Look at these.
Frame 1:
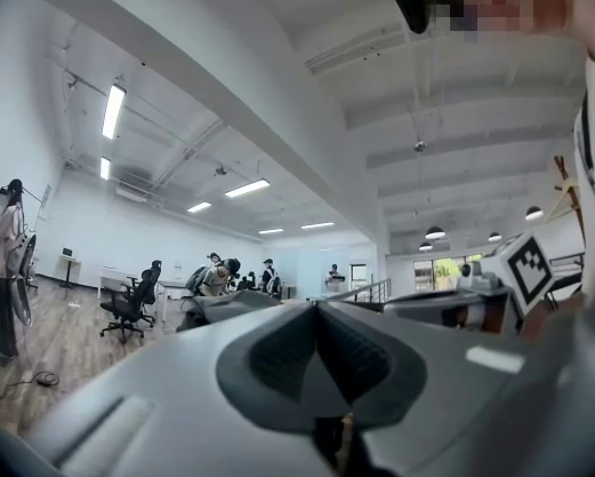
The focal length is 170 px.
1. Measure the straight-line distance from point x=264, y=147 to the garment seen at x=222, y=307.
1.32 m.
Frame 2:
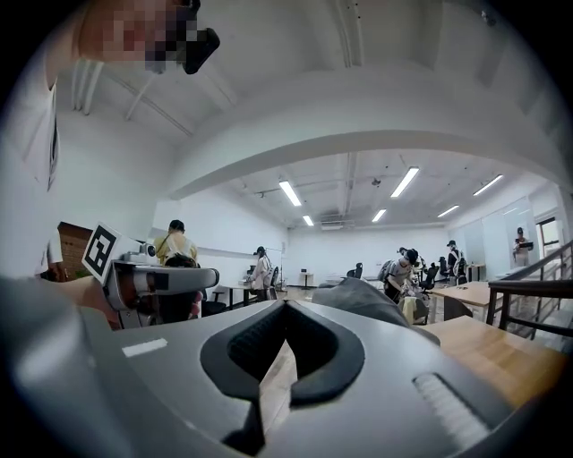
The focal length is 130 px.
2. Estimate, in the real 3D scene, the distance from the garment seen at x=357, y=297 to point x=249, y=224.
4.35 m.
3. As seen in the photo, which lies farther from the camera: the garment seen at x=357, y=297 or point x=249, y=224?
Point x=249, y=224.
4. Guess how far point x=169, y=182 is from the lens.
1.88 m.
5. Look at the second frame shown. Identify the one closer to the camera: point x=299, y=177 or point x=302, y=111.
Point x=302, y=111.
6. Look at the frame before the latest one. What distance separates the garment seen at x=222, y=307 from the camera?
0.40 m.
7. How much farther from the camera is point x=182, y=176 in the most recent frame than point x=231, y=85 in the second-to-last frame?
0.91 m.
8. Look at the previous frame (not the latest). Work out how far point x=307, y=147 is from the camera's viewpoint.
1.54 m.
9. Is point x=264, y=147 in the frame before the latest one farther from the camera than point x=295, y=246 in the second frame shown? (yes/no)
No.
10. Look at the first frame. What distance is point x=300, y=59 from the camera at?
1.38 m.
